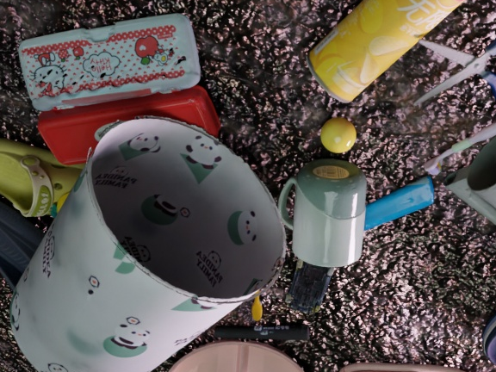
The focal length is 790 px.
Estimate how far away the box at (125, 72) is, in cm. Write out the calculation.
Edges: (31, 104), (201, 68)
Physical size across the line of sight ≈ 19.2 cm
Size in the image = √((201 - 31)² + (104 - 68)²) = 174 px
Distance = focal length · physical size / size in the image = 790 · 19.2 / 174 = 87.2 cm
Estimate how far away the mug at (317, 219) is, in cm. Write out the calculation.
Edges: (322, 158), (322, 266)
Physical size across the line of sight ≈ 12.6 cm
Size in the image = 266 - 158 = 108 px
Distance = focal length · physical size / size in the image = 790 · 12.6 / 108 = 92.2 cm
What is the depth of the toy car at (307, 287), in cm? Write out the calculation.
Edges: (316, 265), (300, 312)
Physical size across the line of sight ≈ 6.3 cm
Size in the image = √((316 - 300)² + (312 - 265)²) = 50 px
Distance = focal length · physical size / size in the image = 790 · 6.3 / 50 = 99.5 cm
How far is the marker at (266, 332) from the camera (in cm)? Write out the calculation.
Edges: (213, 332), (309, 332)
Physical size across the line of sight ≈ 13.3 cm
Size in the image = 309 - 213 = 96 px
Distance = focal length · physical size / size in the image = 790 · 13.3 / 96 = 109.4 cm
